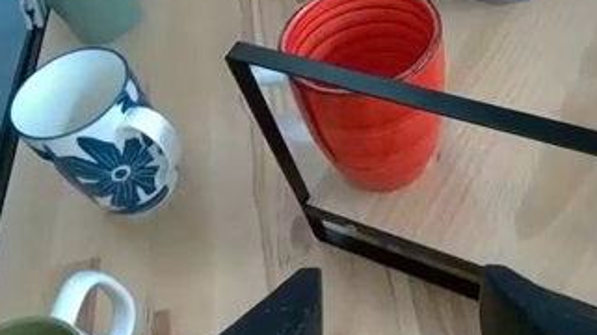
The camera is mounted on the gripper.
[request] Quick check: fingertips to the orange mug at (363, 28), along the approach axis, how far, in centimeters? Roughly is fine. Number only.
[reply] 26
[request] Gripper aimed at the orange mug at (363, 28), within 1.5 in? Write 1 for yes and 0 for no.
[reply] 1
